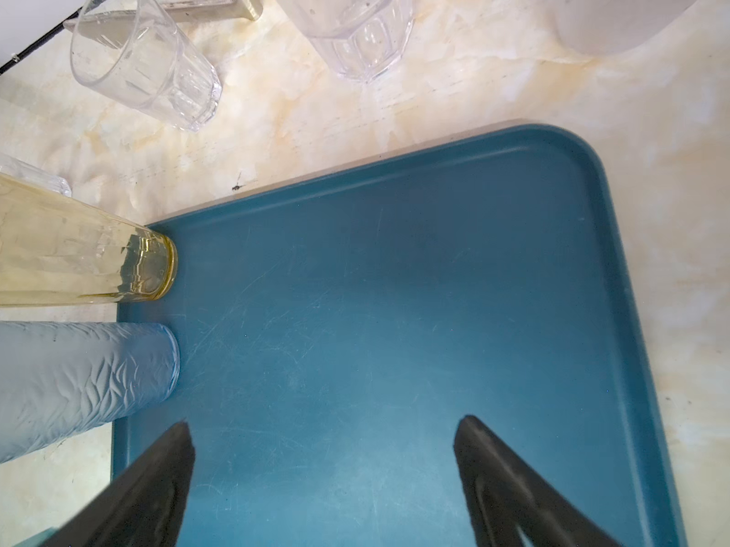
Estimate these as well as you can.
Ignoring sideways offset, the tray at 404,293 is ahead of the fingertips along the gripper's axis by 11.0 centimetres.
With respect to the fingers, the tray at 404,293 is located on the right.
